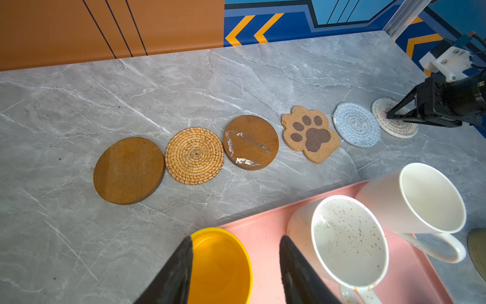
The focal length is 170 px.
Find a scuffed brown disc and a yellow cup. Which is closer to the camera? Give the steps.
Scuffed brown disc: at (129, 169), depth: about 28.5 cm
Yellow cup: at (221, 278), depth: about 23.6 cm
Depths: 23.6 < 28.5
Closer: yellow cup
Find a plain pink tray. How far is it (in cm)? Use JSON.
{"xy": [410, 283], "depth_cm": 26.4}
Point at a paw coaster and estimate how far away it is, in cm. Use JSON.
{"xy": [309, 136], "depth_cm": 35.2}
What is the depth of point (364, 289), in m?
0.182
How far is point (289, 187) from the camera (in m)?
0.311
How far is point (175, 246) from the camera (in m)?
0.257
